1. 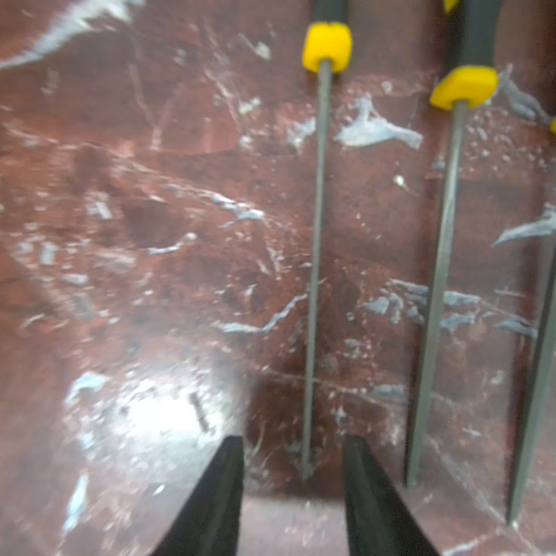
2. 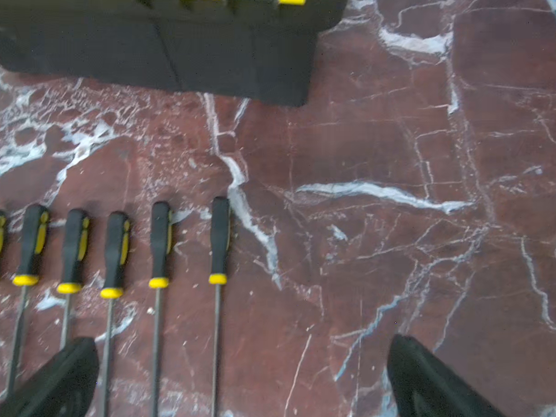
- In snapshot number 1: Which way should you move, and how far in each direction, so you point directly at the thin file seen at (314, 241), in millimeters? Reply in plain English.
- 6 mm to the right and 52 mm up should do it.
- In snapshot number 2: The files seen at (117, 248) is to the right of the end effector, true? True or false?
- False.
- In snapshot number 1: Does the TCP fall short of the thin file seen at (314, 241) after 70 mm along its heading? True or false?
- False.
